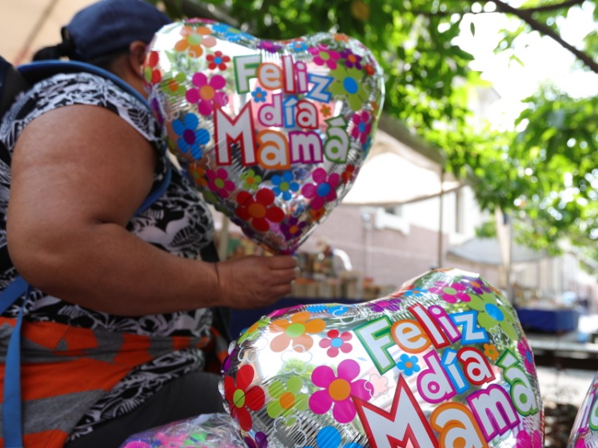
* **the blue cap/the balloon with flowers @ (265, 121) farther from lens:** blue cap
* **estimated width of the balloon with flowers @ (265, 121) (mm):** 349
